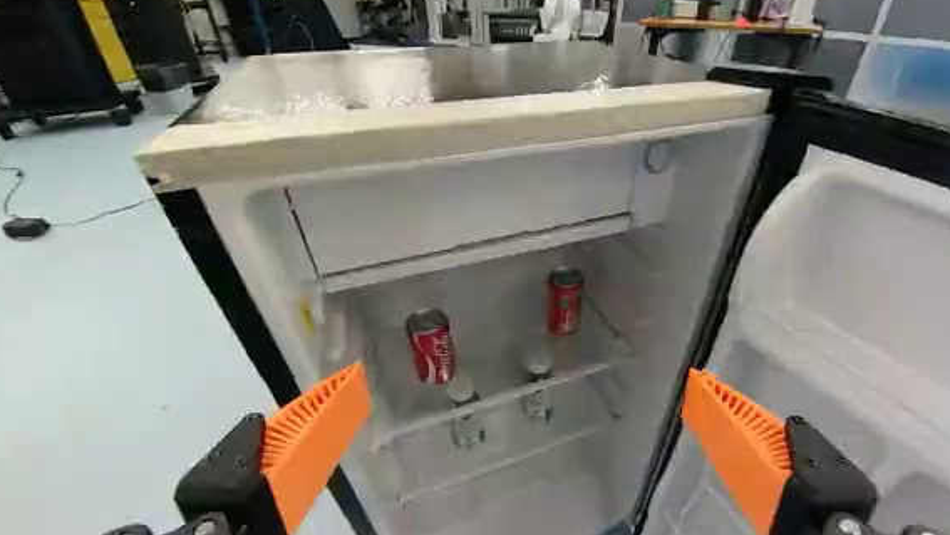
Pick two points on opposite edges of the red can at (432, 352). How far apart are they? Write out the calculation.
Physical size ≈ 10.8 cm
Opposite edges: (424, 311), (439, 384)
Apparent size = √((439 - 424)² + (384 - 311)²) = 75 px
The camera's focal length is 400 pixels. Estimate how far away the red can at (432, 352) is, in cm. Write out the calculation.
Distance from the camera = focal length × physical size / apparent size = 400 × 10.8 / 75 = 57.6 cm
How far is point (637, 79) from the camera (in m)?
0.379
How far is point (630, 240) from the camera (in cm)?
56.6
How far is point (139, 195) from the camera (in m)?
2.082
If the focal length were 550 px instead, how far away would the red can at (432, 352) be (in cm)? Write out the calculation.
Distance from the camera = focal length × physical size / apparent size = 550 × 10.8 / 75 = 79.2 cm
